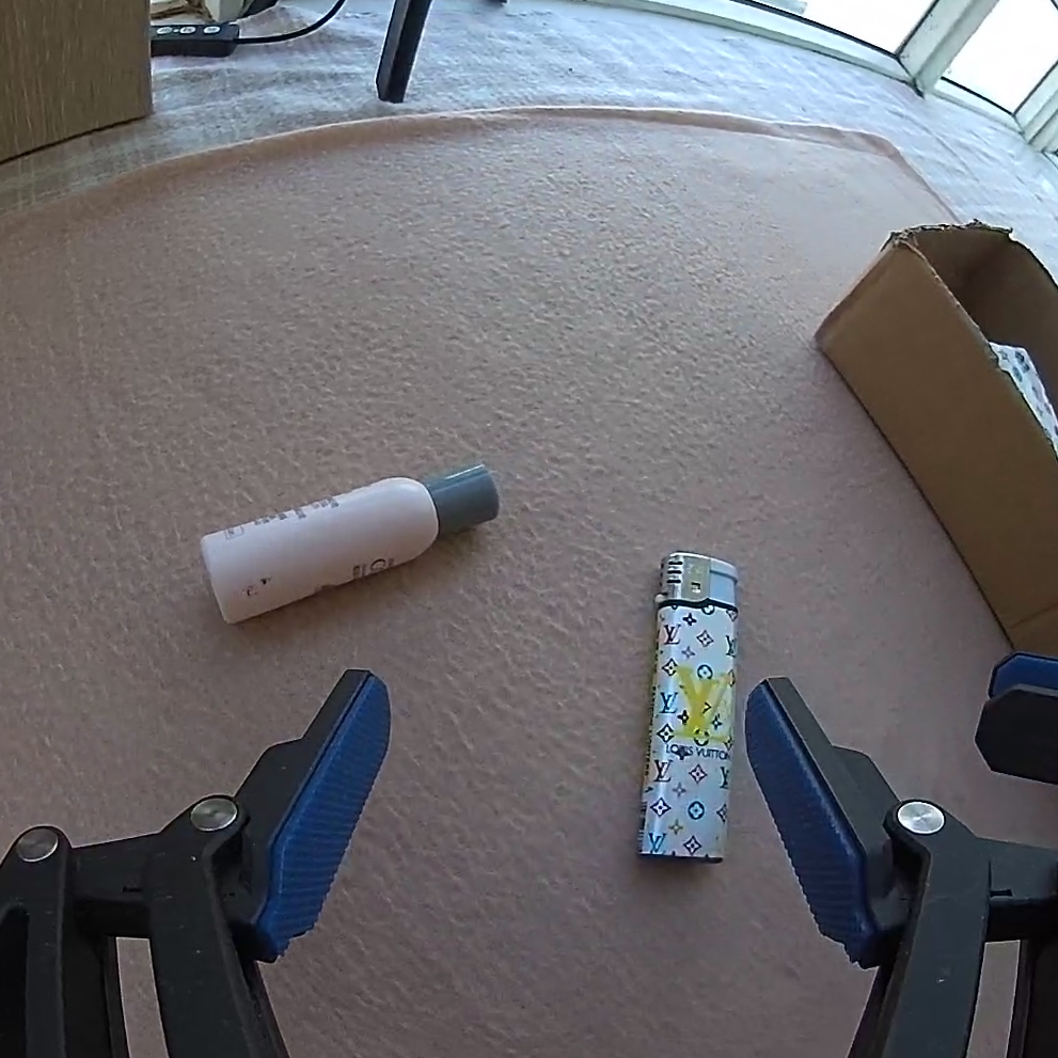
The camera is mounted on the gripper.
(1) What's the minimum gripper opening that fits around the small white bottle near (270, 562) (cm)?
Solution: Somewhere near 1.9 cm.
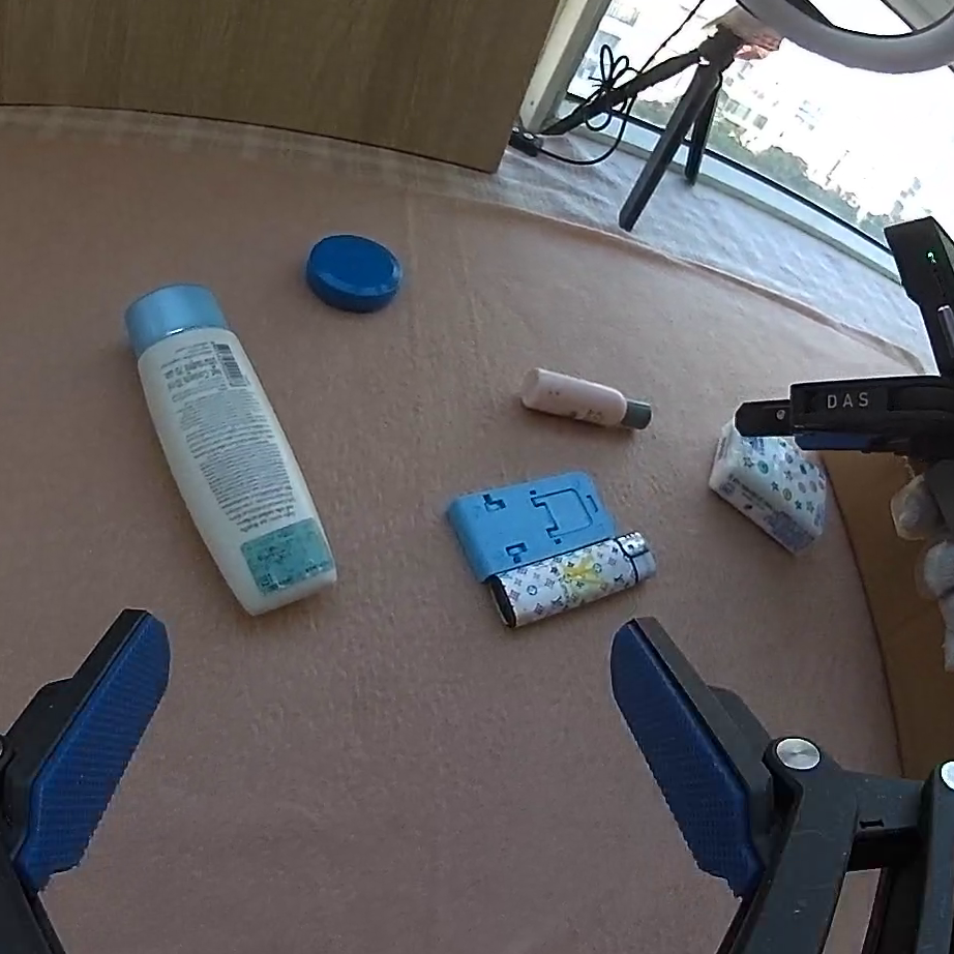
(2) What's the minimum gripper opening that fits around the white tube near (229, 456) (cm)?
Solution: Somewhere near 4.5 cm.
